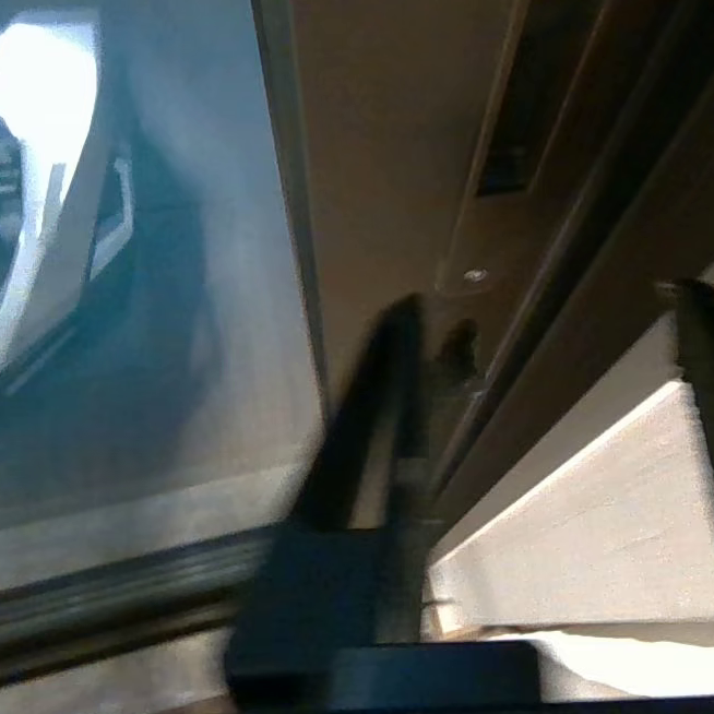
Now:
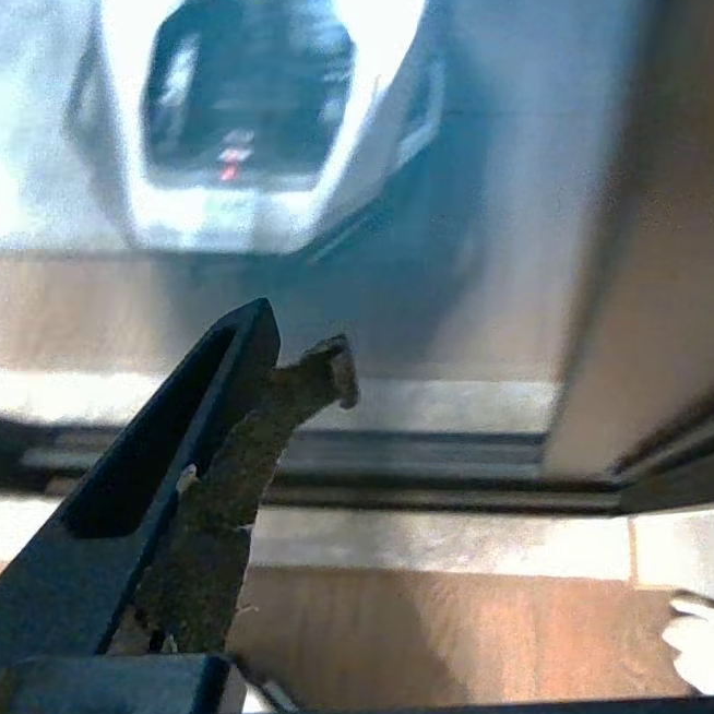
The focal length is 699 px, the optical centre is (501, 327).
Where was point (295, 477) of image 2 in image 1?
[38, 638]
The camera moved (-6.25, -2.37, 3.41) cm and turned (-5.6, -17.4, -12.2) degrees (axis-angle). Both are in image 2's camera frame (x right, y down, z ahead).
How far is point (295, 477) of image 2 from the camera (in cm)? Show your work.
Match in image 1: (38, 638)
Lens distortion: too large to triangulate
Estimated depth ≈ 113.4 cm
